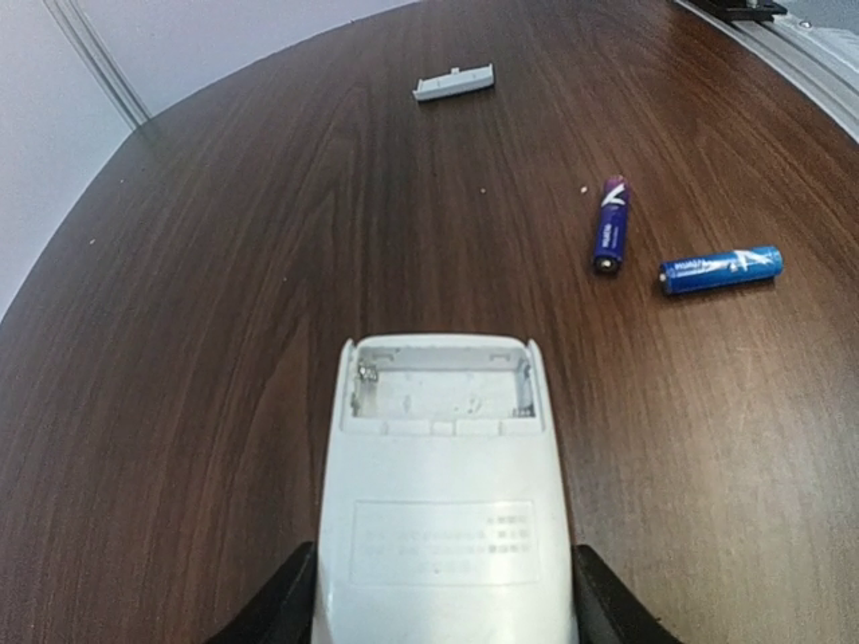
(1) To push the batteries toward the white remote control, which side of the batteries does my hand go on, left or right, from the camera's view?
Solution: right
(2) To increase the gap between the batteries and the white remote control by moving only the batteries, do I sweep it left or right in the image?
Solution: right
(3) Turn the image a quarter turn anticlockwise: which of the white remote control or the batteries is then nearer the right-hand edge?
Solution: the white remote control
